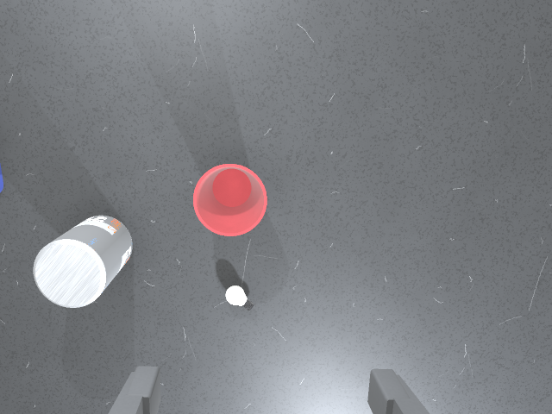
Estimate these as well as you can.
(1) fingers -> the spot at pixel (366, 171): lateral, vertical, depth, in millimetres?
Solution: 147 mm to the right, 20 mm up, 369 mm forward
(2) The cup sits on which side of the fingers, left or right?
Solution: Left
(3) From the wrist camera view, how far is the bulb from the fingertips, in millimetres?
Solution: 371 mm
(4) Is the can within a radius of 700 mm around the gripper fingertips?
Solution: Yes
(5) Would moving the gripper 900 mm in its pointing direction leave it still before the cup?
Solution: No
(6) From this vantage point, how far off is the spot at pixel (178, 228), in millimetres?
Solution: 511 mm
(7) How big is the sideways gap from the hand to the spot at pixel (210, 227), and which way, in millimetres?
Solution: 38 mm to the left
